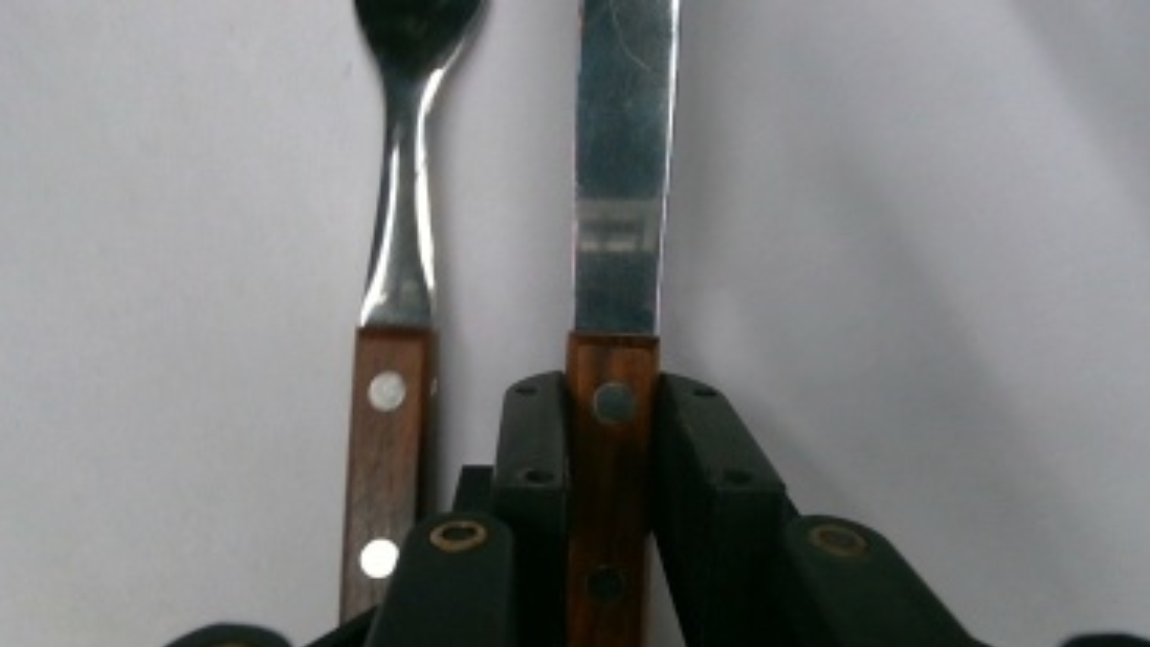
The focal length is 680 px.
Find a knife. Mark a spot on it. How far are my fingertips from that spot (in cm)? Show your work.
Where the fingertips would meet: at (593, 430), depth ≈ 11.2 cm
Knife: at (598, 563), depth ≈ 8.9 cm
Ahead = object depth − fingertip depth = 8.9 − 11.2 = -2.3 cm
Right of the fingertips ≈ -0.1 cm
Down from the fingertips ≈ 1.6 cm
Distance = √(ahead² + right² + down²) = √((-2.3)² + (-0.1)² + 1.6²) = 2.8 cm
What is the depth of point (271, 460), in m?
0.12
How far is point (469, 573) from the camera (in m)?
0.06
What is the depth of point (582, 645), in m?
0.09
